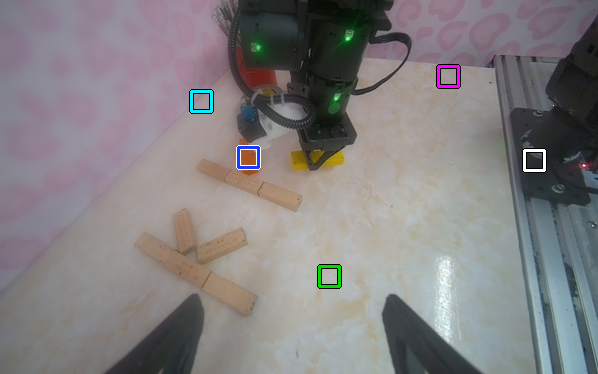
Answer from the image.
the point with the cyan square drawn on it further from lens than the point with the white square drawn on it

yes

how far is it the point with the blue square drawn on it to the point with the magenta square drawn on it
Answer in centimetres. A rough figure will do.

about 51cm

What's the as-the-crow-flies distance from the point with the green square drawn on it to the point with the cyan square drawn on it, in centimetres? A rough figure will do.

about 54cm

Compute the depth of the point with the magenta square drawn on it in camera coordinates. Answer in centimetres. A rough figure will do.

about 50cm

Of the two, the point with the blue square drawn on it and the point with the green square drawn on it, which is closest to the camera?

the point with the green square drawn on it

